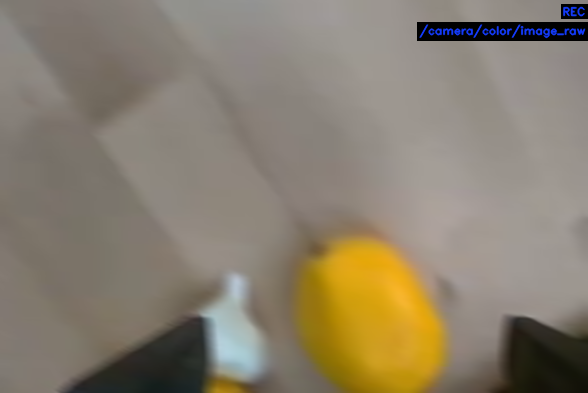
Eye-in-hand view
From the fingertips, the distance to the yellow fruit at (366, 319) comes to eight centimetres.
